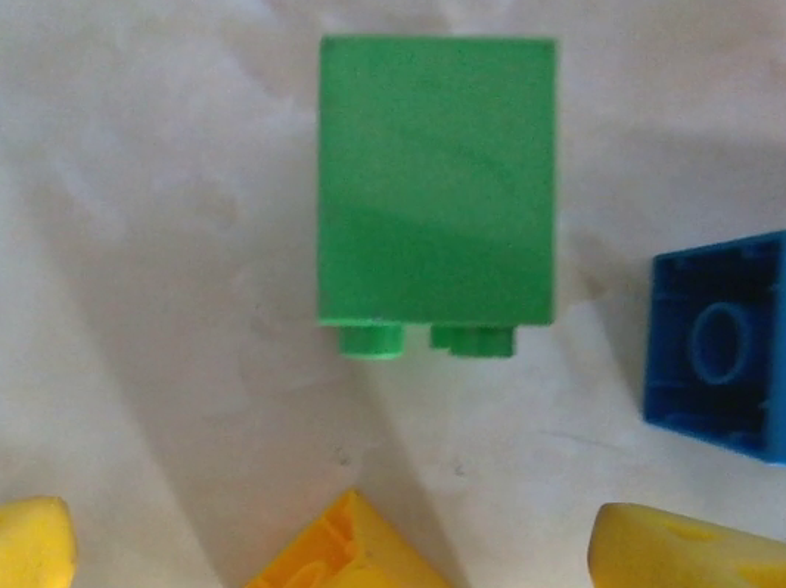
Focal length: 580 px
Query: Viewed from the camera, which direction does the green lego near (440, 123) move if it trades places with the blue lego near (727, 342): left or right?
Result: right
Query: Moving a pointer leftward across the image, is the blue lego near (727, 342) reached after the green lego near (440, 123)?
Result: no
